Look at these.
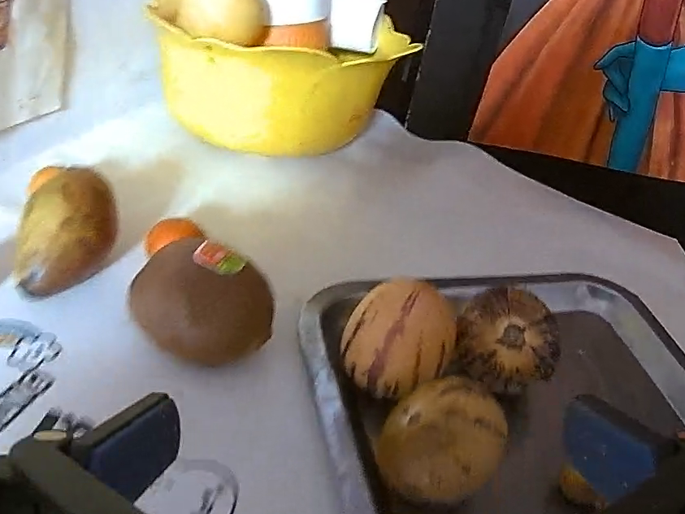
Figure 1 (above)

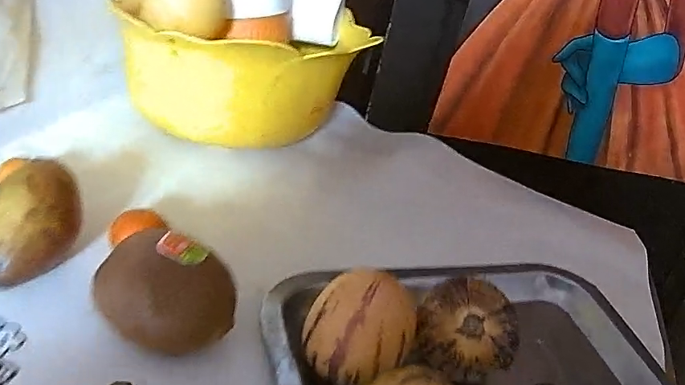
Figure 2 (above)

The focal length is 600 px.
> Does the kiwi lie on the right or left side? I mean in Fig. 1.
Left
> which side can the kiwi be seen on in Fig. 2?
Left
